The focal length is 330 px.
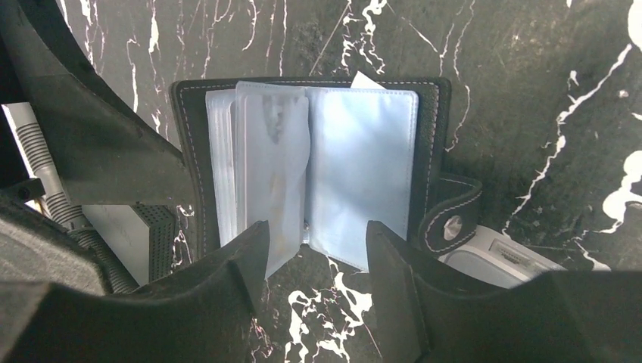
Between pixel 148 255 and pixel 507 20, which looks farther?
pixel 148 255

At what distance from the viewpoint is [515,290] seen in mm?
40

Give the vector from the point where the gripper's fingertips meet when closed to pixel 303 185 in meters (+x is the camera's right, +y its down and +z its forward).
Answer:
(-0.008, -0.019, 0.019)

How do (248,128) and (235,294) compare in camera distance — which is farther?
(248,128)

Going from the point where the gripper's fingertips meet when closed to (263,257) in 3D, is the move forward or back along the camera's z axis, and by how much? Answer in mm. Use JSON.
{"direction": "back", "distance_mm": 19}

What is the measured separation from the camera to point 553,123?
4.64 inches

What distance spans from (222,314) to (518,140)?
12.1 cm

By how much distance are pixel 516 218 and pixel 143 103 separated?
303 mm

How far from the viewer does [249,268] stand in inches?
4.10

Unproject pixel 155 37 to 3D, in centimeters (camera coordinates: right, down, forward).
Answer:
(-13.1, -11.6, 25.6)

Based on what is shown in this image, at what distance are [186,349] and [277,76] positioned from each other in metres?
0.145

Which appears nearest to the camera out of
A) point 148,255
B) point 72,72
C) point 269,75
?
point 72,72

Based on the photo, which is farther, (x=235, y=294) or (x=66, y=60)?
(x=66, y=60)

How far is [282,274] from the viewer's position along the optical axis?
0.238 meters

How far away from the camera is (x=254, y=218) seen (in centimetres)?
14.4

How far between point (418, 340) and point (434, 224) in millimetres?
55

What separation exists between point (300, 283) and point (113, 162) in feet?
0.450

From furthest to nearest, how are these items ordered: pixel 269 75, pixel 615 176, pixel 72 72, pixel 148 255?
pixel 148 255, pixel 269 75, pixel 72 72, pixel 615 176

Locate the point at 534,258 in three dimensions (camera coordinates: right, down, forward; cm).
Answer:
(8.4, 2.9, 12.9)

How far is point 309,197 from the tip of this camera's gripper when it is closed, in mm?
30

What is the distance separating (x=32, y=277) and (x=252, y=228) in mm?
66

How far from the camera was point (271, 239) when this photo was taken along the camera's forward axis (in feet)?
0.512

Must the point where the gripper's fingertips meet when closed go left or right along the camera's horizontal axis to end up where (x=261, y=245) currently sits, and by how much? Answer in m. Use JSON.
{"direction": "left", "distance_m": 0.021}

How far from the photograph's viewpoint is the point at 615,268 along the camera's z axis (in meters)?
0.118

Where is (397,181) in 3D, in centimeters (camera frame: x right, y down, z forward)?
(3.5, -0.1, 15.0)

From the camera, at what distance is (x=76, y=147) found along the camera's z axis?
0.148 metres

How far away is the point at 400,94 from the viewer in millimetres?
139
